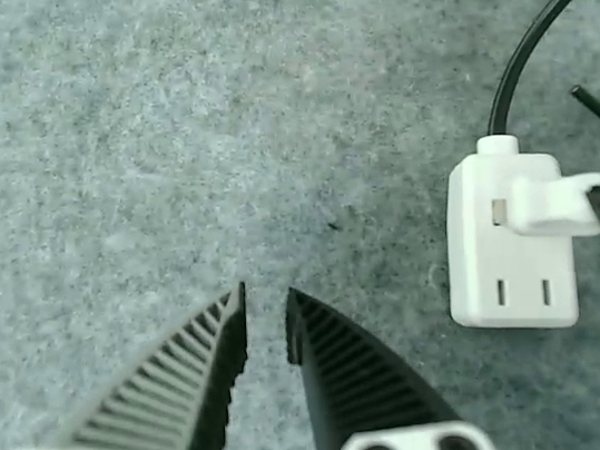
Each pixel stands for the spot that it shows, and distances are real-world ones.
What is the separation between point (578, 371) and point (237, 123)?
0.121m

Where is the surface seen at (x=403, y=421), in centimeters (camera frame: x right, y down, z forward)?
(1.6, 3.0, 7.6)

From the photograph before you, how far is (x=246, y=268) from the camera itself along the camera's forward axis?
152mm

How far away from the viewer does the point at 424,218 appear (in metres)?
0.148

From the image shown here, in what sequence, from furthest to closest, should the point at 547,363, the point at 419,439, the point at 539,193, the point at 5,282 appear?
1. the point at 5,282
2. the point at 547,363
3. the point at 539,193
4. the point at 419,439

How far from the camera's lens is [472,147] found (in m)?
0.149

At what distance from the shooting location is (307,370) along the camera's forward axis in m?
0.094

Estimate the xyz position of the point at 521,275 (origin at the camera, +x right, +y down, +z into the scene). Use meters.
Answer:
(0.055, 0.013, 0.126)

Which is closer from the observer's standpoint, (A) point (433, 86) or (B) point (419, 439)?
(B) point (419, 439)

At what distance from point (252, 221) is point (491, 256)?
0.069 meters

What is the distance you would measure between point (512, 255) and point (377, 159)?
4.8 cm

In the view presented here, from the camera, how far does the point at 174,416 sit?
0.257 feet

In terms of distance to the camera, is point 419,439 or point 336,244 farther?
point 336,244

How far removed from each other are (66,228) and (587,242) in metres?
0.155

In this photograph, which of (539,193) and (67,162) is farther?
(67,162)

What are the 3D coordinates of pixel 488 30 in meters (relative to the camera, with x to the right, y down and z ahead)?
(0.058, -0.060, 0.154)

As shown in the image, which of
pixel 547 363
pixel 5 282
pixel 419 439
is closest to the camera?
pixel 419 439

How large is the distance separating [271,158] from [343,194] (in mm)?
25

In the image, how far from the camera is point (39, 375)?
15.5 centimetres

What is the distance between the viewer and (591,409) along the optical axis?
0.135m

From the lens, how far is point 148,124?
0.528 ft

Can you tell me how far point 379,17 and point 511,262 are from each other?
0.282 ft

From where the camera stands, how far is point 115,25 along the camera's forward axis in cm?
16.7
